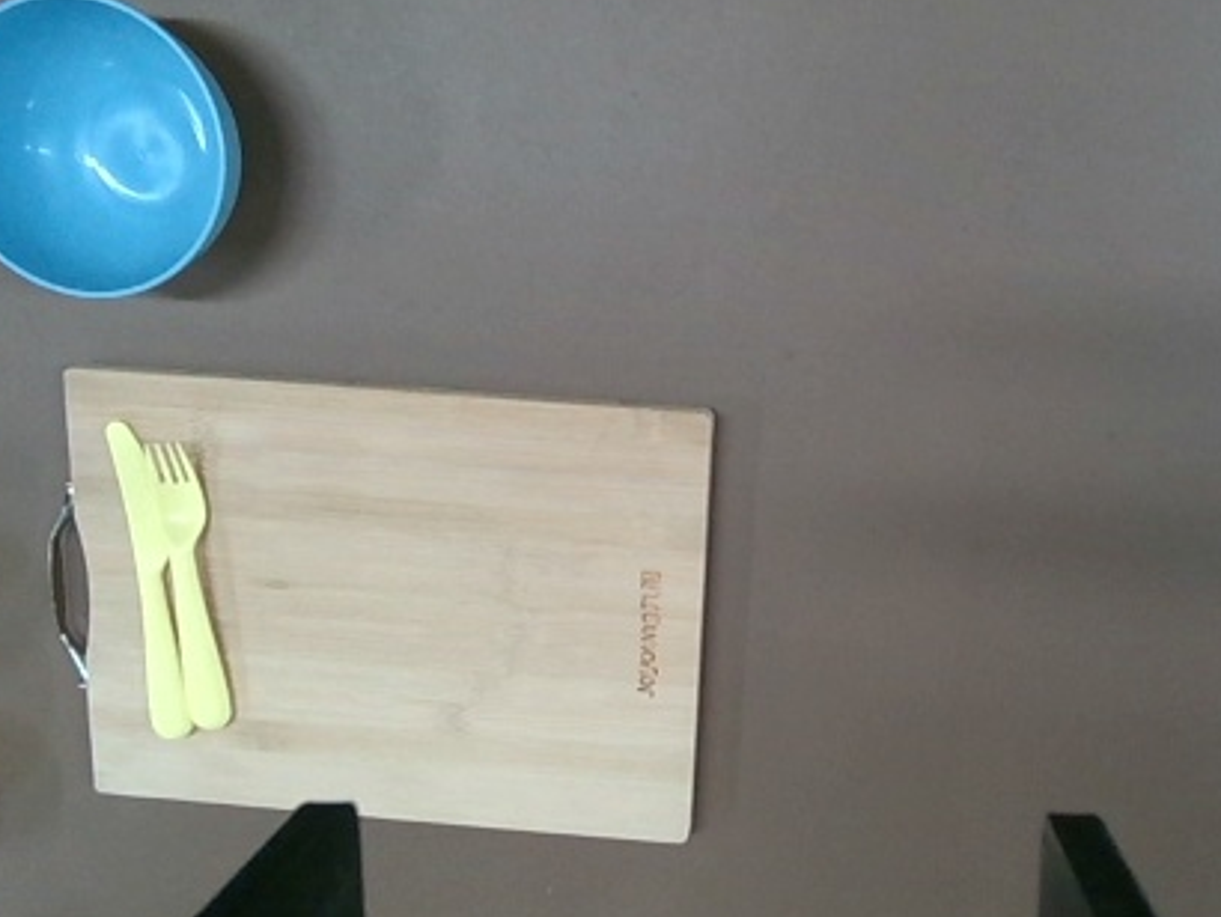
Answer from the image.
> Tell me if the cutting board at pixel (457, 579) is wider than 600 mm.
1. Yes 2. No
2
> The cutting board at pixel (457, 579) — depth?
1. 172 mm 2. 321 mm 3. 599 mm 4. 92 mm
3
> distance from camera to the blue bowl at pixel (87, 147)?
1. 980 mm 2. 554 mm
2
